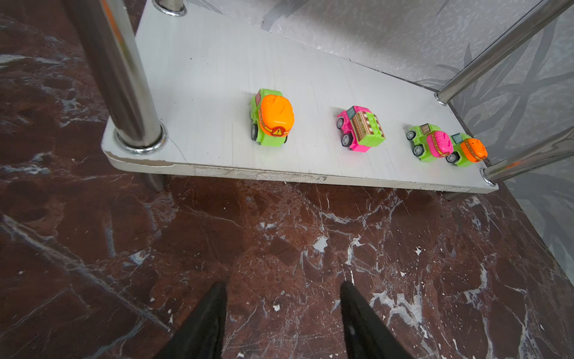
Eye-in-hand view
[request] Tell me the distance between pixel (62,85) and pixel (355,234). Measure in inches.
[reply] 13.8
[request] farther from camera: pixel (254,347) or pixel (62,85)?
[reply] pixel (62,85)
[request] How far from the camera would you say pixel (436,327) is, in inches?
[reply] 9.5
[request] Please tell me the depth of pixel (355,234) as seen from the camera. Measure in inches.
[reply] 10.0
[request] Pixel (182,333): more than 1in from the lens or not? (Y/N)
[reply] Y.
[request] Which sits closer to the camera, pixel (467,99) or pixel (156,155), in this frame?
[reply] pixel (156,155)
